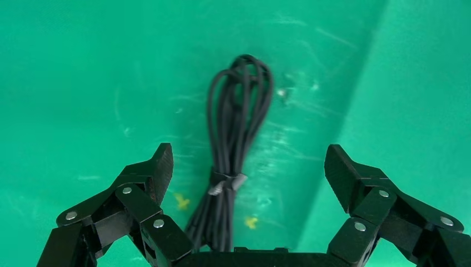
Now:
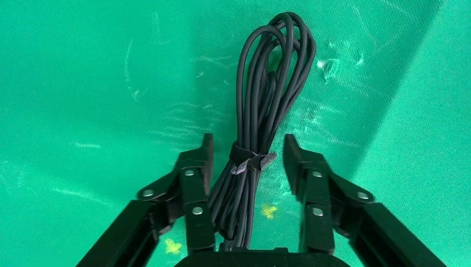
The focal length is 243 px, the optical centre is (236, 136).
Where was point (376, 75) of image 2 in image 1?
[330, 98]
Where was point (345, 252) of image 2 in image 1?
hidden
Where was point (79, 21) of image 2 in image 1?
[73, 75]
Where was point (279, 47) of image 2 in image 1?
[240, 84]
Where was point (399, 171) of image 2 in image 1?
hidden
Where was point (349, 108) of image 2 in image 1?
[309, 127]
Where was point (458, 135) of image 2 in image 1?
[407, 142]
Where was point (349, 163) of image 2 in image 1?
[315, 174]
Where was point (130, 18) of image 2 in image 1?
[116, 68]
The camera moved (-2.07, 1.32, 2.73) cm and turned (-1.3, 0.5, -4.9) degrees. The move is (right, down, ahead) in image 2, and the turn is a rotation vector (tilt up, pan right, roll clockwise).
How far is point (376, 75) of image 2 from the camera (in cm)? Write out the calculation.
In image 1: (330, 98)
Lens distortion: small
Without the rotation = (330, 98) rotated by (1.3, -0.5, 4.9) degrees = (331, 101)
Disparity in x = 331 - 376 = -45 px
Pixels from centre = 331 - 236 = 95 px
Depth = (focal length * move right - pixels from centre * move ahead) / disparity = (243 * (-2.07) - 95 * 2.73) / (-45) = (-503.01 - 259.35) / (-45) = -762.36 / (-45) = 16.9 cm
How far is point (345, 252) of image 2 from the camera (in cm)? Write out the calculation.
In image 1: hidden, so can't triangulate
Depth by eye: about 18.9 cm
